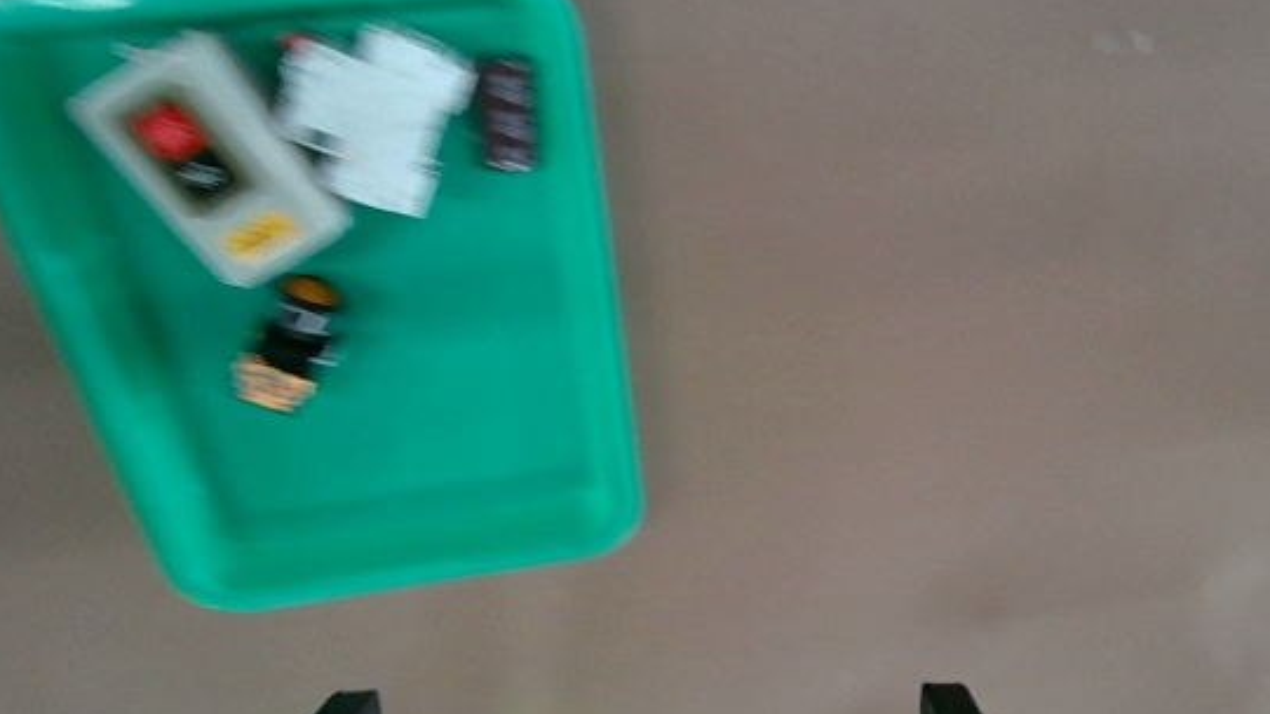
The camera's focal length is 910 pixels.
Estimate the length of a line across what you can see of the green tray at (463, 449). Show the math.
Physical size ≈ 26.9 cm
Opposite edges: (43, 312), (609, 239)
Apparent size = √((609 - 43)² + (312 - 239)²) = 571 px
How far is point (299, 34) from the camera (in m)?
0.400
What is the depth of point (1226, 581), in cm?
71.0
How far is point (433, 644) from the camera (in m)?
0.597
